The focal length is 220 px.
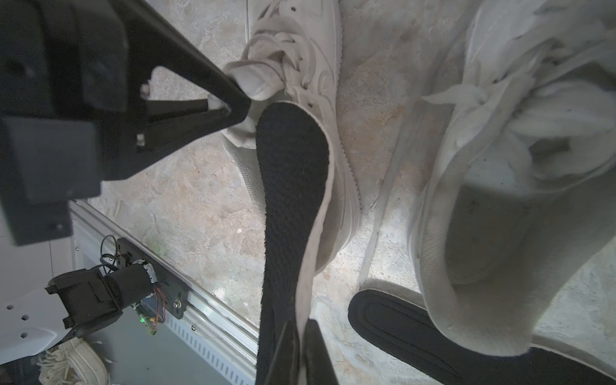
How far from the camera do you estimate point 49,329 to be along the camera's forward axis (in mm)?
278

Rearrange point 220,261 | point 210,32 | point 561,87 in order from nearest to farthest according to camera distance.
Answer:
point 561,87, point 210,32, point 220,261

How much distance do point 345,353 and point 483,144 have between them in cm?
27.6

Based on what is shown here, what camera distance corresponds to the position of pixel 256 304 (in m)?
0.331

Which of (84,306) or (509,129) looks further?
(84,306)

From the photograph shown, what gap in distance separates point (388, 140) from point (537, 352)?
0.716 feet

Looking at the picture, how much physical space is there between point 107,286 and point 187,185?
0.212 m

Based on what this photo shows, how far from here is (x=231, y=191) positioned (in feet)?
1.052

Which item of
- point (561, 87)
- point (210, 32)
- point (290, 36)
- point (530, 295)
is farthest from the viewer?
point (210, 32)

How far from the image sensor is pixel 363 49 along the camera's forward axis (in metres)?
0.226

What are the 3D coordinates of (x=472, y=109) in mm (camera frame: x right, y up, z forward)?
(76, 36, 108)

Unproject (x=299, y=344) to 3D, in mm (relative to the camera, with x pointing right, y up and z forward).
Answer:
(-3, -50, 76)

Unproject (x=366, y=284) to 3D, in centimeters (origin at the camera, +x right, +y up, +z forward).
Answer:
(6.6, -10.0, 25.7)

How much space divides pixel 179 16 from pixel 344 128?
282 mm

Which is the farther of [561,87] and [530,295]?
[530,295]

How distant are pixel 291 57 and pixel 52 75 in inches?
4.94

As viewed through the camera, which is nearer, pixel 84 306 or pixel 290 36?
pixel 290 36

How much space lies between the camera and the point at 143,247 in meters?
0.431

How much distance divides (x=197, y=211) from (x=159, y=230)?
0.115 metres

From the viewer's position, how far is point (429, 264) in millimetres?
135

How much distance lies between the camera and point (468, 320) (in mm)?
118

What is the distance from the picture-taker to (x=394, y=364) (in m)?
0.256

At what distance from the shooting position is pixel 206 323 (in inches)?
15.12
